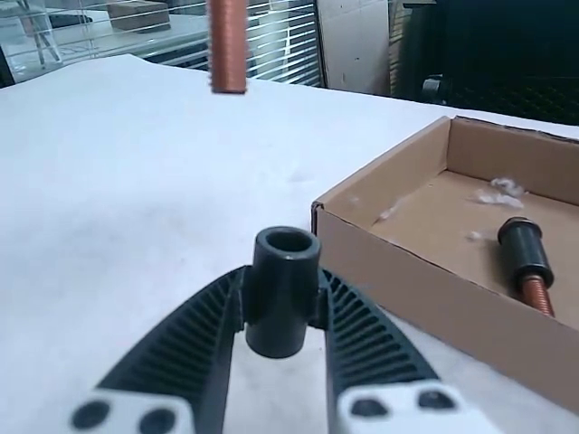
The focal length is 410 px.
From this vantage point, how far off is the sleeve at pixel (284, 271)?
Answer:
About 4.5 inches.
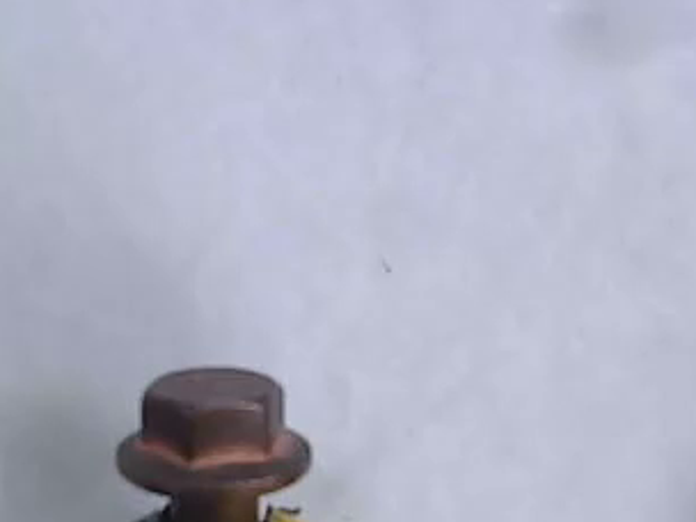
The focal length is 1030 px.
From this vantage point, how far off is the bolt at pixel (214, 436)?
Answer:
About 4.4 inches.
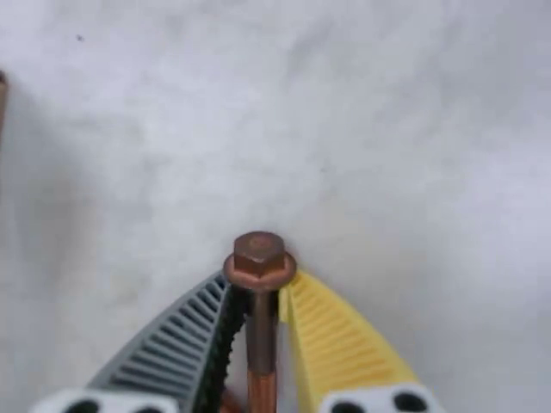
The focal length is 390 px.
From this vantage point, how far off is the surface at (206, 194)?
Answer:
About 4.8 inches.
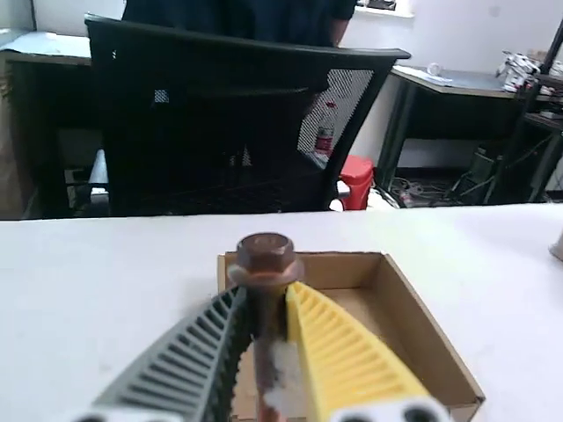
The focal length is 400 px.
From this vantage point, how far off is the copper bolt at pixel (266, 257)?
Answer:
About 4.3 inches.
